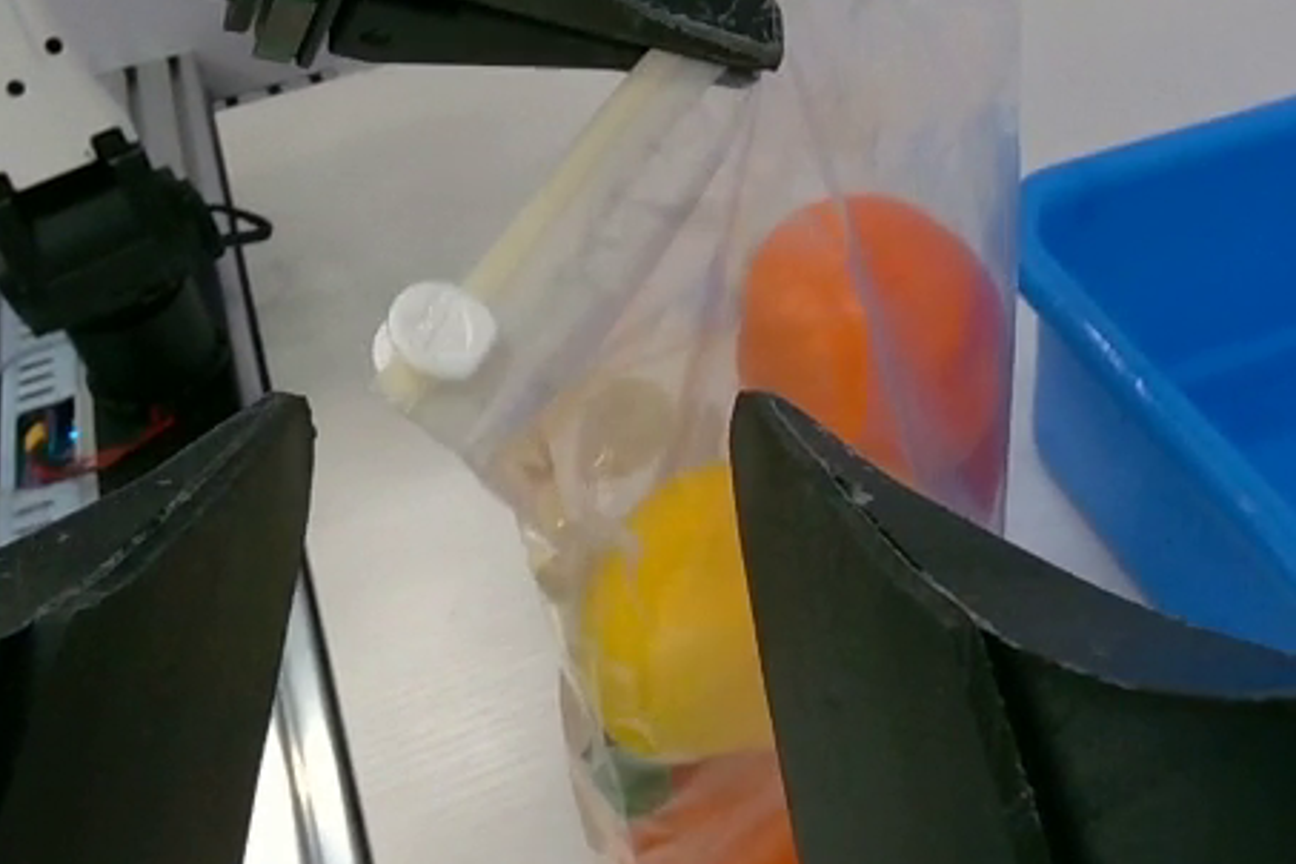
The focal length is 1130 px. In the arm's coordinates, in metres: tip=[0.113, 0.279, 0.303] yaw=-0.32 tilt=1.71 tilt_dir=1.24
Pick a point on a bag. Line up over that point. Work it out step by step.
Bag: at (753, 238)
Where the gripper would land: (530, 506)
Gap right in the image ≈ 0.040 m
Gap up in the image ≈ 0.057 m
Image right, in the arm's axes = (cos(yaw), sin(yaw)) = (cos(-0.32), sin(-0.32)) = (0.949, -0.315)
Image up, in the arm's axes = (-sin(yaw), cos(yaw)) = (0.315, 0.949)
Move = gap right · image right + gap up · image up = 0.040 · (0.949, -0.315) + 0.057 · (0.315, 0.949) = (0.056, 0.041) m
Goal = tip + move = (0.113, 0.279) + (0.056, 0.041) = (0.169, 0.320) m
Length of the move = √(0.056² + 0.041²) = 0.069 m
Already lined up (within 0.02 m)? 0.069 ≥ 0.02, so no
